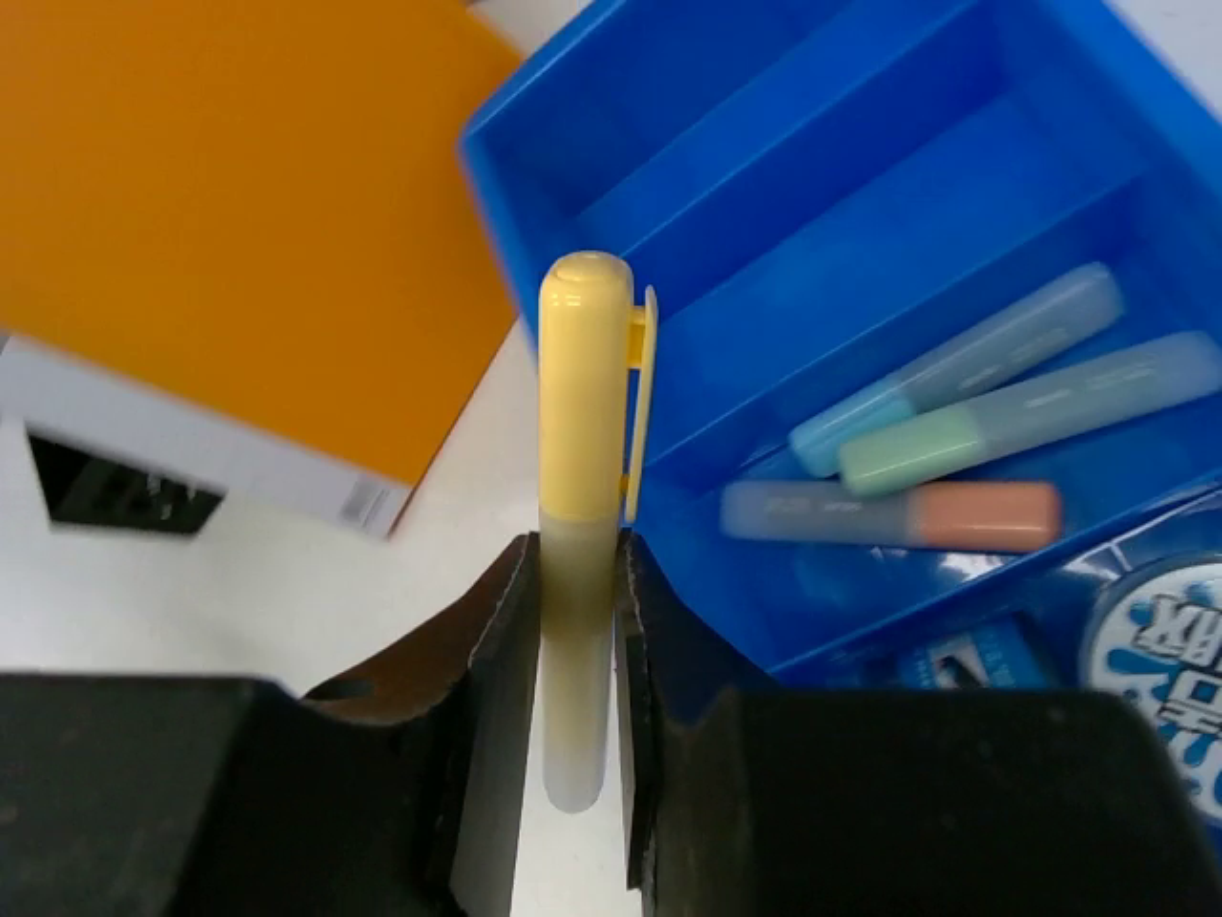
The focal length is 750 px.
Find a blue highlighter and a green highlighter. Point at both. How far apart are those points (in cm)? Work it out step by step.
Blue highlighter: pixel (953, 375), depth ≈ 25.8 cm
Green highlighter: pixel (1033, 430), depth ≈ 24.0 cm
Offset across the image ≈ 2.7 cm
Depth offset = 25.8 - 24.0 = 1.8 cm
Distance = sqrt(offset across the image^2 + depth offset^2) = sqrt(2.7^2 + 1.8^2) = 3.2 cm
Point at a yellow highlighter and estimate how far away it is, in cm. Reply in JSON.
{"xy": [585, 438], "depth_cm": 12.1}
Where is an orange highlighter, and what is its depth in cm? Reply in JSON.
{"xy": [898, 518], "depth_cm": 26.1}
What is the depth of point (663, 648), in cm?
8.9
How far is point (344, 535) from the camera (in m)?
0.441
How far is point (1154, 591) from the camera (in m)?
0.179
